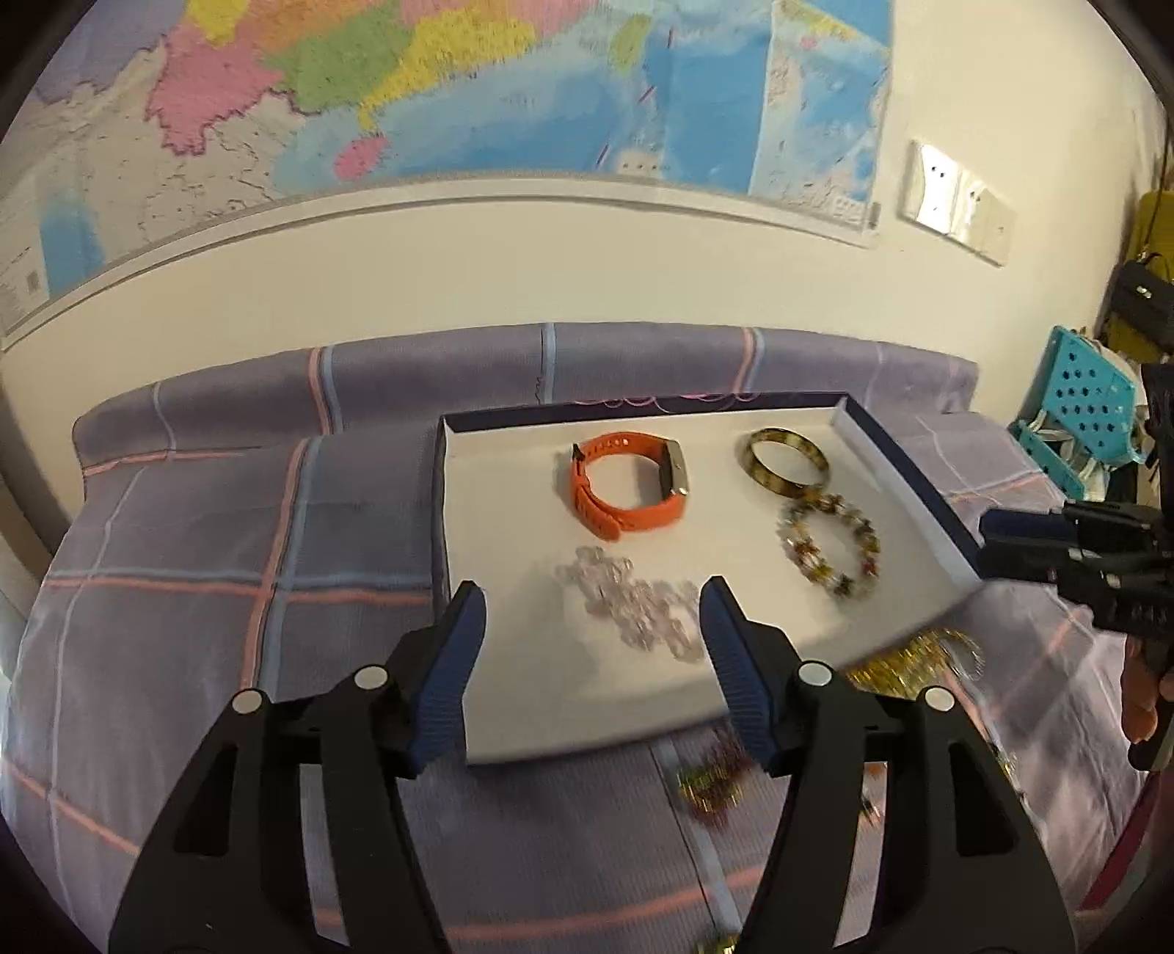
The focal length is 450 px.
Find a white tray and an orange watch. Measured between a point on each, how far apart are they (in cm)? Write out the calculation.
White tray: at (556, 680), depth: about 16.8 cm
Orange watch: at (605, 521), depth: about 21.8 cm
Gap across the image: about 6.4 cm
Depth gap = 21.8 - 16.8 = 5.0 cm
Total distance = sqrt(gap across the image^2 + depth gap^2) = sqrt(6.4^2 + 5.0^2) = 8.1 cm
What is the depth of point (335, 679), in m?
0.155
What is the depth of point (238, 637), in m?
0.153
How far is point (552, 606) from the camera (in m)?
0.194
